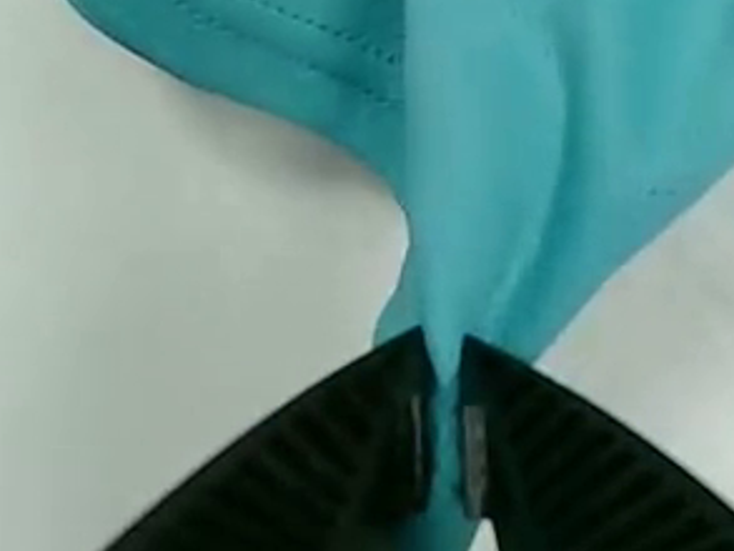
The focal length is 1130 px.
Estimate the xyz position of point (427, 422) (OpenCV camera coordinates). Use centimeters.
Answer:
(0.7, 1.7, 12.9)

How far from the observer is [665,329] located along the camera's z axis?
201 mm

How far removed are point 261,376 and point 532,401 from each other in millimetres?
131

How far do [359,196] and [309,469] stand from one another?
0.11 m

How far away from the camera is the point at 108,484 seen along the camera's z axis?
10.97 inches

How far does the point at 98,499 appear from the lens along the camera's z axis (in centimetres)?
28.2

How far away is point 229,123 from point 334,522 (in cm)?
13.4

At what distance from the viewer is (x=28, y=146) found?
251 mm

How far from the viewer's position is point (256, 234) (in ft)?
0.76

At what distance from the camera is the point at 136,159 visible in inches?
9.40

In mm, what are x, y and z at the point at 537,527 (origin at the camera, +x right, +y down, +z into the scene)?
(15, 23, 102)

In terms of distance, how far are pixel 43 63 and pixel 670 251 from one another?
0.13 m

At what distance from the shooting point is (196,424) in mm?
259

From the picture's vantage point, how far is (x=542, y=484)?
10.7 centimetres

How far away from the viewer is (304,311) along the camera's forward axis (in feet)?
0.77

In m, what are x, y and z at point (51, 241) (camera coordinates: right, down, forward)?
(-0.068, -0.008, 0.259)

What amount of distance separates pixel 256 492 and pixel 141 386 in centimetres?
16.1
